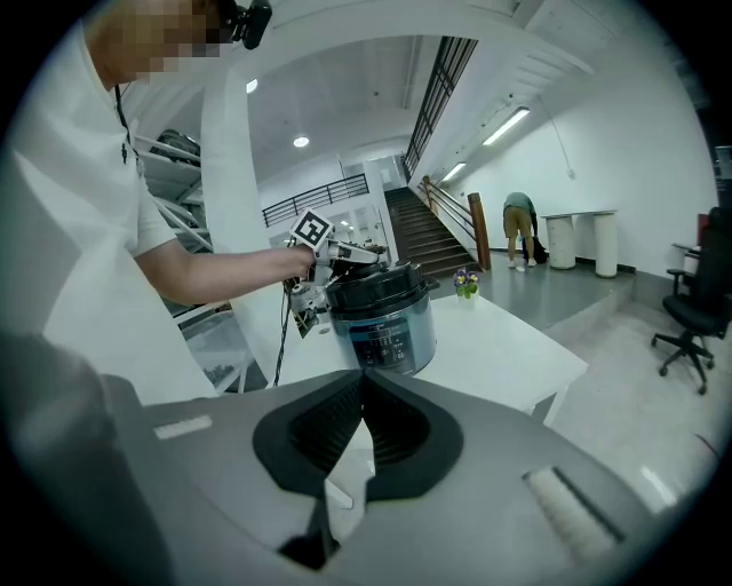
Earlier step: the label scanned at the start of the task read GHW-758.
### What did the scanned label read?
GHW-758

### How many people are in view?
Two people

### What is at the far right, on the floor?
A black office chair

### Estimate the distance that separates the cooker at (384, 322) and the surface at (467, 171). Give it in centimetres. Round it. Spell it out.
Five hundred forty-three centimetres

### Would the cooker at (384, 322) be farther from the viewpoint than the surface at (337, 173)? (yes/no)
No

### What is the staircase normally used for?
It is used for walking up or down between floors.

